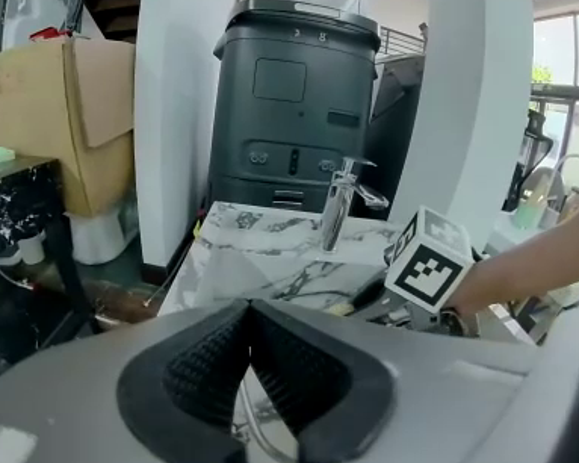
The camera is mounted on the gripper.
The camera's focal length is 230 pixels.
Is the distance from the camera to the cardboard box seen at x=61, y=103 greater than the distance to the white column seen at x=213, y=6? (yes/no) No.
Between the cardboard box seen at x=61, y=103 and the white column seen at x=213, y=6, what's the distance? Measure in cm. Roughly 89.1 cm in a straight line.
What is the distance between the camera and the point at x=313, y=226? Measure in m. It's 0.459 m away.
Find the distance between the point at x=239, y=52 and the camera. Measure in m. 0.553 m, roughly.
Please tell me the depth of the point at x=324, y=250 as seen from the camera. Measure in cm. Looks like 43.6 cm.
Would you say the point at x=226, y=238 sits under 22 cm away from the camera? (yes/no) No.
